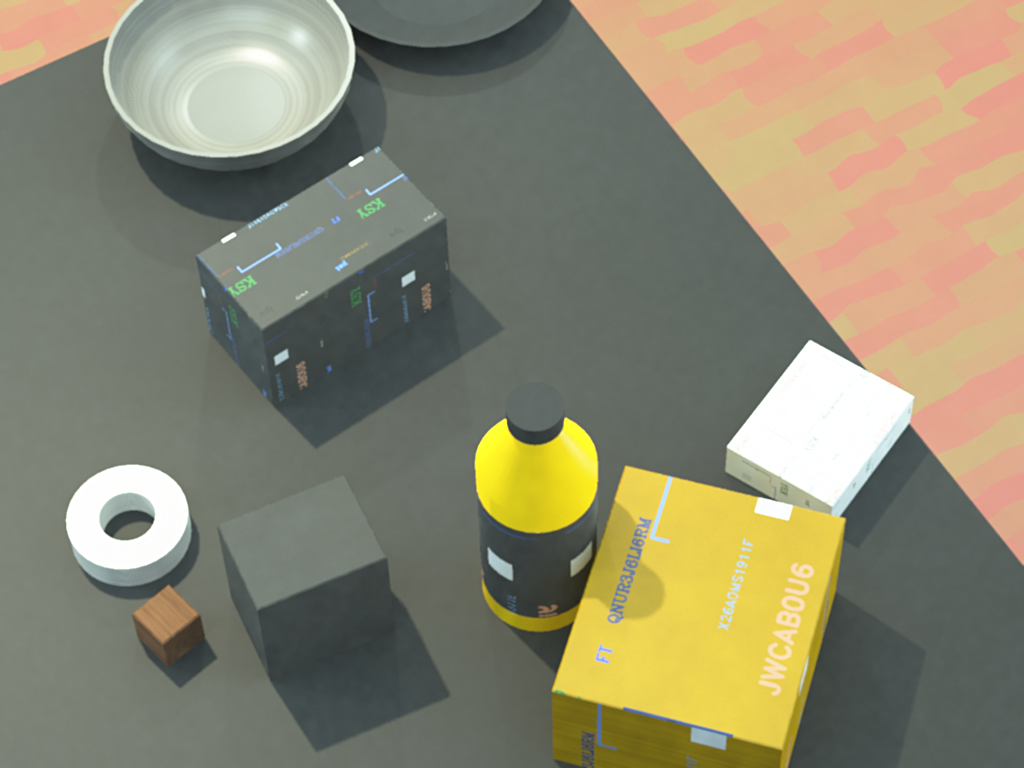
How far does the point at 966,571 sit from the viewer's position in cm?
163.3

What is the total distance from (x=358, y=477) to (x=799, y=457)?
25.0 centimetres

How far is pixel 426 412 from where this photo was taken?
1.700 metres

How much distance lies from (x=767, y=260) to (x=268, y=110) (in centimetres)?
32.4

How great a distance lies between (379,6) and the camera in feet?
6.124

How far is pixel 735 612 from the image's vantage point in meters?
1.533

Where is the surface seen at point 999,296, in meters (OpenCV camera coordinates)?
(0.452, -0.081, 2.735)

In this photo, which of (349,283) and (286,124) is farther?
(286,124)

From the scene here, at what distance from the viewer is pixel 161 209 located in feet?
5.859

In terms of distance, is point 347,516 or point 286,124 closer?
point 347,516

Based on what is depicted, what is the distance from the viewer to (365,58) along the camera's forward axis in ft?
6.067

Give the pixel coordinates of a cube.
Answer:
(168,625)

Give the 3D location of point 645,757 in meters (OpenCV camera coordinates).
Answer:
(0.070, 0.195, 1.540)

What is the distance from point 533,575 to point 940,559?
23.7 centimetres

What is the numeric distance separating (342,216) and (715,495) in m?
0.280

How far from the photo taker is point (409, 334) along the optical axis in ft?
5.678

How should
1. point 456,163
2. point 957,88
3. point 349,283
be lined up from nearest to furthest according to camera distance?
point 349,283 → point 456,163 → point 957,88

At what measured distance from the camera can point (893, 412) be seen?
1.661 m

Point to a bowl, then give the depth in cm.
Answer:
(229,77), 183.8 cm
